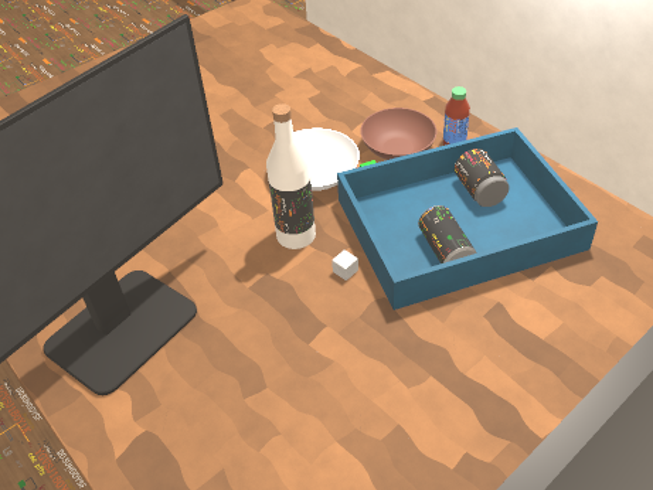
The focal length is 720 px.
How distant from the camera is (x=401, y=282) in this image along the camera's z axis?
3.986 feet

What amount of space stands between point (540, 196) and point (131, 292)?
32.07 inches

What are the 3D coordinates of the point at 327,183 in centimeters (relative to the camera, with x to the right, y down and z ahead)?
(0.4, -12.9, 149.1)

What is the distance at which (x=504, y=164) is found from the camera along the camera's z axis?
4.937 ft

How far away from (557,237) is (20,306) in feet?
2.898

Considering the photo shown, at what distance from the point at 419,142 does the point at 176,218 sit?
23.17 inches

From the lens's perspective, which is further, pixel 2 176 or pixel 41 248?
pixel 41 248

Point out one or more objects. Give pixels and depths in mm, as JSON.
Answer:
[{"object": "monitor", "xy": [40, 227], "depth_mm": 1018}, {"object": "bottle", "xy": [289, 184], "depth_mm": 1255}, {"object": "block", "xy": [344, 265], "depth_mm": 1296}, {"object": "bowl", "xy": [398, 132], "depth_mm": 1590}]

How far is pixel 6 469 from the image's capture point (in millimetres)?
1771

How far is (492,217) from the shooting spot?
140.1cm

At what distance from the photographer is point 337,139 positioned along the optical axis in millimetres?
1541

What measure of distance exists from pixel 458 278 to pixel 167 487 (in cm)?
57.6

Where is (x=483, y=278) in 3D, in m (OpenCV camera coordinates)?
(0.285, 0.059, 1.285)

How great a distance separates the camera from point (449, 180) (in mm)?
1480

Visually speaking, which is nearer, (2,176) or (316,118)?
(2,176)

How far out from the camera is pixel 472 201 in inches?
56.45

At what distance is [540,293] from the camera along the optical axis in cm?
127.0
